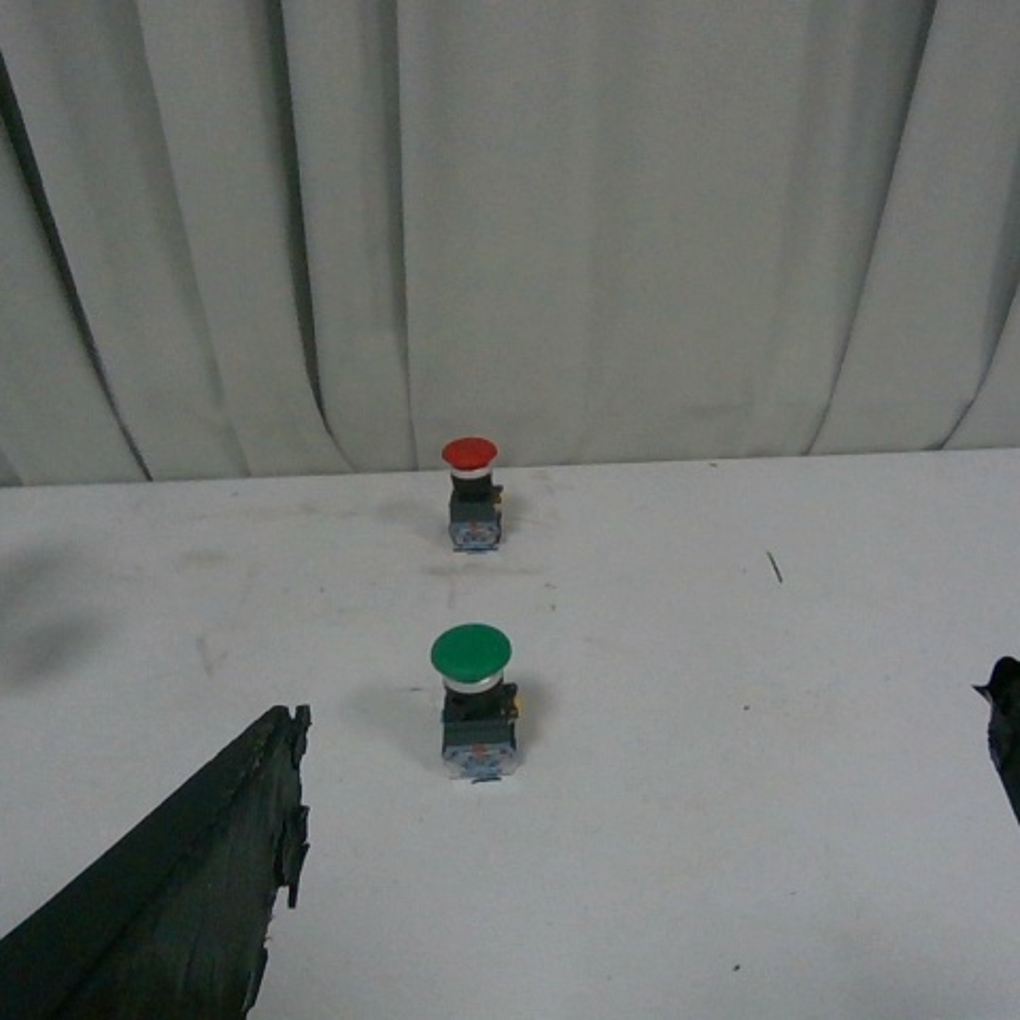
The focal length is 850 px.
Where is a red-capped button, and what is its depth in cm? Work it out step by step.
Location: (466, 455)
Opposite edges: (443, 453), (496, 453)
Apparent size = 496 - 443 = 53 px
Actual size ≈ 3.7 cm
Distance from the camera = focal length · actual size / apparent size = 850 · 3.7 / 53 = 59.3 cm
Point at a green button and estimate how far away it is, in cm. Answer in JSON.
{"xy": [470, 653], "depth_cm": 40.0}
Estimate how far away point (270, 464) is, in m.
0.711
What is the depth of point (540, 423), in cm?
69.3
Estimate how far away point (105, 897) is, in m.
0.069
